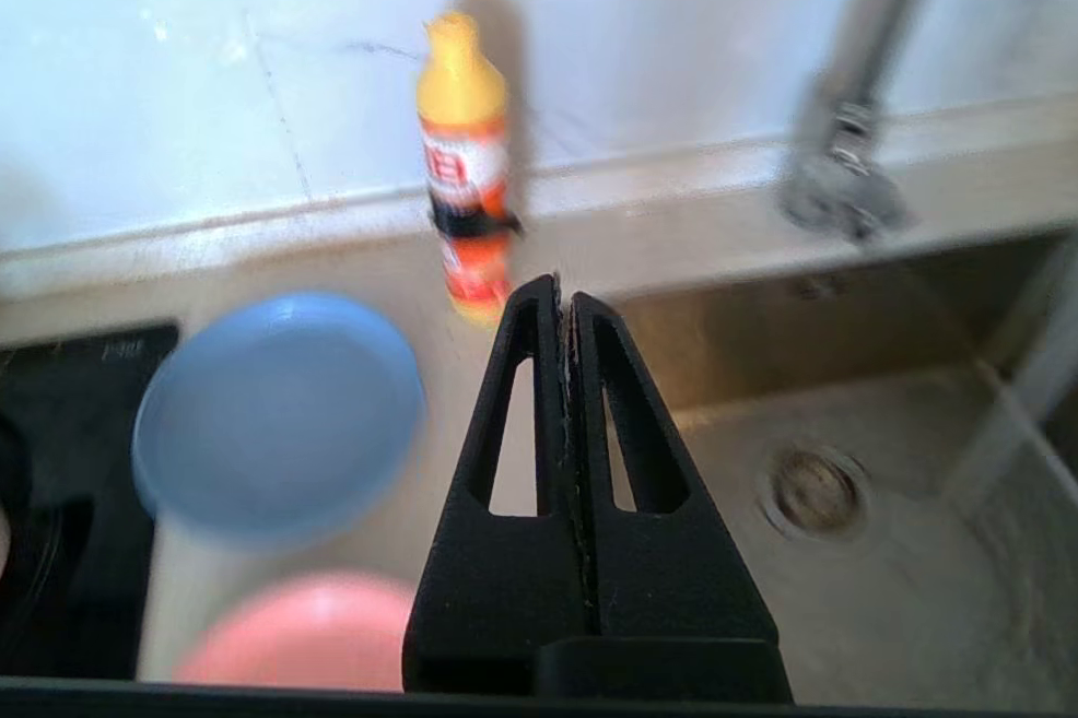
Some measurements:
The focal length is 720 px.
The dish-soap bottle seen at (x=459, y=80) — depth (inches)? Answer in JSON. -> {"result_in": 17.0}
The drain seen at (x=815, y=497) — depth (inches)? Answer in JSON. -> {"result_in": 28.2}
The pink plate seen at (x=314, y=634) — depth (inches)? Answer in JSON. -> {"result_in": 16.8}
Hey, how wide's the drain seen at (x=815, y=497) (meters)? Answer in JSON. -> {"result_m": 0.094}
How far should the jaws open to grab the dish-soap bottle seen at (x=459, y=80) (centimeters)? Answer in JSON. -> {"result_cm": 5.5}
